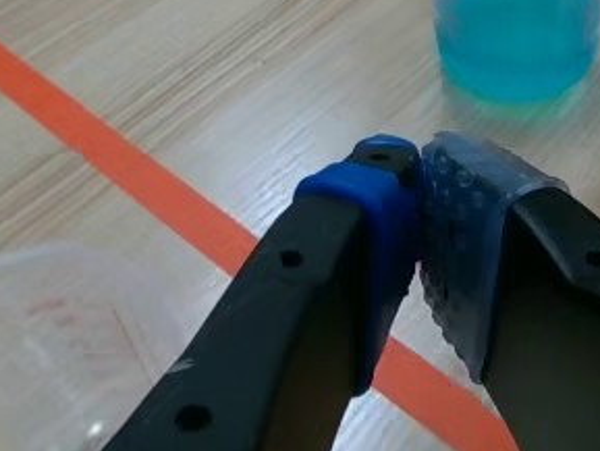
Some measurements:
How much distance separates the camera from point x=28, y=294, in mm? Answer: around 242 millimetres
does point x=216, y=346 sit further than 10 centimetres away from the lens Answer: nope
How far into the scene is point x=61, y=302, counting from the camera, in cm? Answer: around 25 centimetres
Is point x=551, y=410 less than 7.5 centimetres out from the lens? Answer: nope
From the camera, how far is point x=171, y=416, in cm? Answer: around 7 centimetres
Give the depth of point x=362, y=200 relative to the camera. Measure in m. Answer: around 0.10 metres
